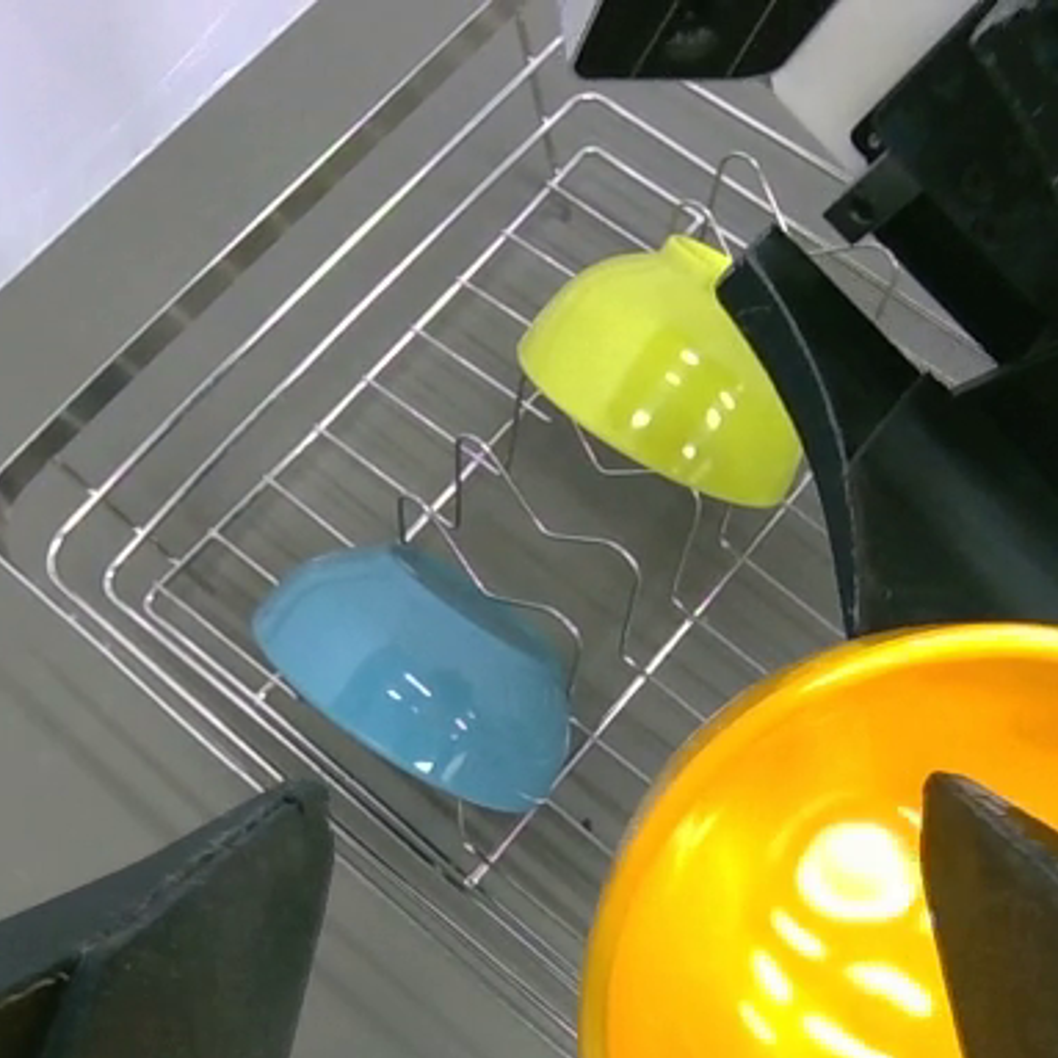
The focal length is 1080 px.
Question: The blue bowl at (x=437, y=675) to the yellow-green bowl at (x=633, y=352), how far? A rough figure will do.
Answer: Approximately 0.12 m.

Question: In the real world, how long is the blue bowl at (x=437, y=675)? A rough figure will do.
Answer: 0.11 m end to end.

